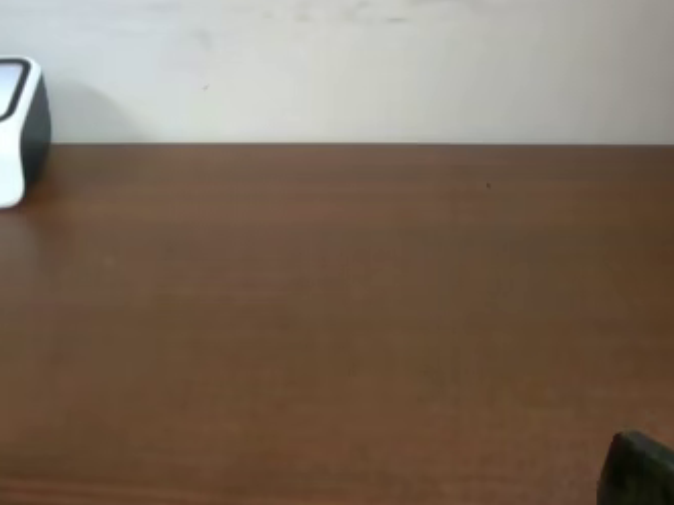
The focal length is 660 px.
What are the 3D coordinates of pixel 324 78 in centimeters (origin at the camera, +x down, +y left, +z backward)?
(-16.0, 1.2, -60.2)

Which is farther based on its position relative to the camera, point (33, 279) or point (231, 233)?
point (231, 233)

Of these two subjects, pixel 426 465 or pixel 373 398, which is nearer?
pixel 426 465

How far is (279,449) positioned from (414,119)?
0.393m

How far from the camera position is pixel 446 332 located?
1.304 feet

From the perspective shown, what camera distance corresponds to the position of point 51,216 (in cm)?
49.8

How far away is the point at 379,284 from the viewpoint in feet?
1.430

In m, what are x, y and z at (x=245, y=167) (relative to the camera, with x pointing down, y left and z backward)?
(-0.075, 0.082, -0.580)

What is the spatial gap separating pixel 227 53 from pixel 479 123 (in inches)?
9.66

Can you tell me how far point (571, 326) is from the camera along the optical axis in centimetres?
40.6

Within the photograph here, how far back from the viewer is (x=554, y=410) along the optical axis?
346 millimetres

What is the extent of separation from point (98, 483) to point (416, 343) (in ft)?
0.610

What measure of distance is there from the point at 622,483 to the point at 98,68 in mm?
589

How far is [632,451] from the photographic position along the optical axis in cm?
9.2

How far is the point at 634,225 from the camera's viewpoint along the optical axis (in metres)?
0.515

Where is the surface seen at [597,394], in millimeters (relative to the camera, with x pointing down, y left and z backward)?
(73, -134, -358)

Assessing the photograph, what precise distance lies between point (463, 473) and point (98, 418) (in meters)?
0.178

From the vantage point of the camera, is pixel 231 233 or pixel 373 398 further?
pixel 231 233

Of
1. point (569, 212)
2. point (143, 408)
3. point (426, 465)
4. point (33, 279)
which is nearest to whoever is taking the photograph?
point (426, 465)

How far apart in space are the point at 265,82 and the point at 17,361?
1.133 feet

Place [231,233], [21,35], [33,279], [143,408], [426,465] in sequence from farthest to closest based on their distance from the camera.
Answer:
1. [21,35]
2. [231,233]
3. [33,279]
4. [143,408]
5. [426,465]

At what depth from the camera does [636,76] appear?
0.616m

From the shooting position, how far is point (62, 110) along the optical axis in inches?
23.77
